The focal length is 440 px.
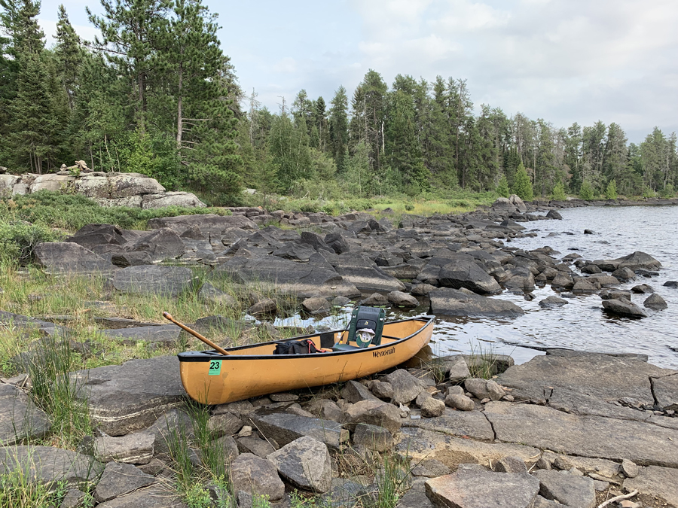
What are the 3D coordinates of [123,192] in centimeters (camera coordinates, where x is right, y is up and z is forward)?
(-1317, 378, 2675)

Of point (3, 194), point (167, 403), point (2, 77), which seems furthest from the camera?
point (2, 77)

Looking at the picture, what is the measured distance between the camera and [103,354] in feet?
19.5

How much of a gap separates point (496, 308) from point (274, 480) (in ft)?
27.7

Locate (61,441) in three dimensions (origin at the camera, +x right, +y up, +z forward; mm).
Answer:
(-2488, -1681, 3916)

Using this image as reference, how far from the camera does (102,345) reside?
6.29 meters

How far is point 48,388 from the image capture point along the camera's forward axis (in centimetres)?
440

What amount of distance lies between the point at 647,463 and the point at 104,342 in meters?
6.84

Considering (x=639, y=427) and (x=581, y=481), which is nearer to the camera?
(x=581, y=481)

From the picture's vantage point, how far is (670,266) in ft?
55.1

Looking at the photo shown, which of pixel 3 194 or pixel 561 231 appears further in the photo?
pixel 561 231

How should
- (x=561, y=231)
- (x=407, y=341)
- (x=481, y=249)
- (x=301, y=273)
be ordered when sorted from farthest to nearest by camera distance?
(x=561, y=231), (x=481, y=249), (x=301, y=273), (x=407, y=341)

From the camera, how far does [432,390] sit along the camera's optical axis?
20.2ft

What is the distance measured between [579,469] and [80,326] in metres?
7.18

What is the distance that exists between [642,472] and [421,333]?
3.66m

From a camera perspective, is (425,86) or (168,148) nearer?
(168,148)

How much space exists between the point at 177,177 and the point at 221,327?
92.5 ft

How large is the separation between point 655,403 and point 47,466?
683 centimetres

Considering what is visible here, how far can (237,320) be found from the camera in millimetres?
8125

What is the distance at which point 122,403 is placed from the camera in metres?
4.56

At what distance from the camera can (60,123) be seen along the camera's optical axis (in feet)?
123

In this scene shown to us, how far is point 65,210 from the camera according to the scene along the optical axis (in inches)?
822

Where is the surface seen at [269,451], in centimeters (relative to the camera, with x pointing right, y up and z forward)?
(-68, -194, 428)
